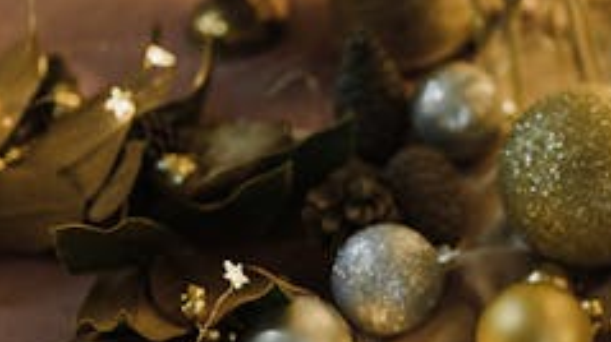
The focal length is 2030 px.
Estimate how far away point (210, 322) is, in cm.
81.9
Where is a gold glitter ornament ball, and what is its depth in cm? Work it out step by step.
Location: (589, 177)
Endpoints: (581, 88), (596, 266)
Size in the image = √((596 - 581)² + (266 - 88)²) = 179 px
Actual size ≈ 7.4 cm
Distance = focal length × actual size / size in the image = 2030 × 7.4 / 179 = 83.9 cm
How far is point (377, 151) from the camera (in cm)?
93.9
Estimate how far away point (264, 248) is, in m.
0.90
